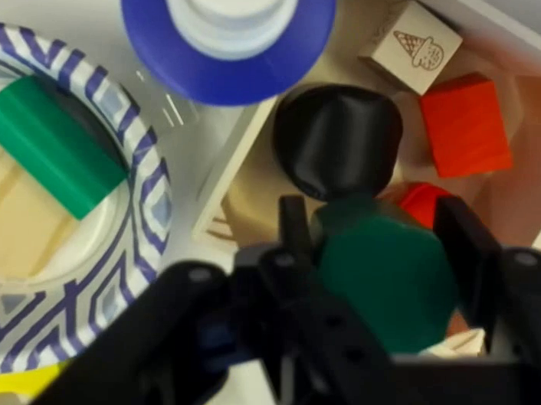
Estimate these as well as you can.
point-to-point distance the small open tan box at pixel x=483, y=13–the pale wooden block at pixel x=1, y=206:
23 cm.
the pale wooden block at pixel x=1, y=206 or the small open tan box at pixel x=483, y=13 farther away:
The pale wooden block.
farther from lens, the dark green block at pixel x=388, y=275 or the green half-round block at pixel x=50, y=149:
The green half-round block.
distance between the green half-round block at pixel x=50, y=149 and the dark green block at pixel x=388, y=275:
16 cm.
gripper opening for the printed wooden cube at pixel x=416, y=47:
3 cm.
